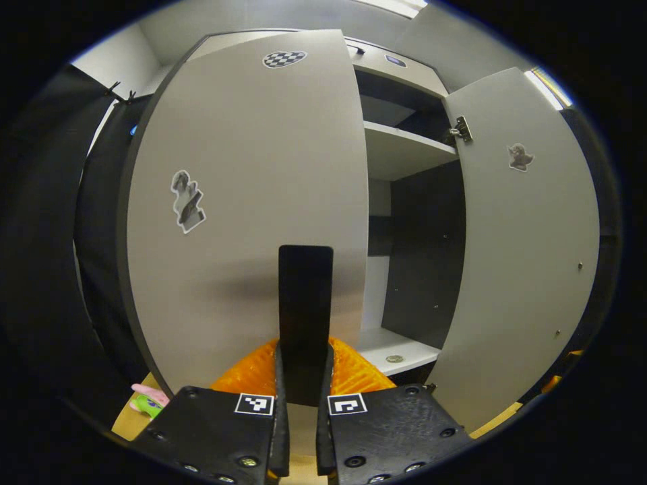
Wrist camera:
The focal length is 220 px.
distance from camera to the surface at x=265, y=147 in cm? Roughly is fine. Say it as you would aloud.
Nineteen centimetres
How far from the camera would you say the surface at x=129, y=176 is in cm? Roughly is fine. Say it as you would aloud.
Fifteen centimetres
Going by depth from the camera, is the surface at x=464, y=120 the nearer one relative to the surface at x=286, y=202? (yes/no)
No
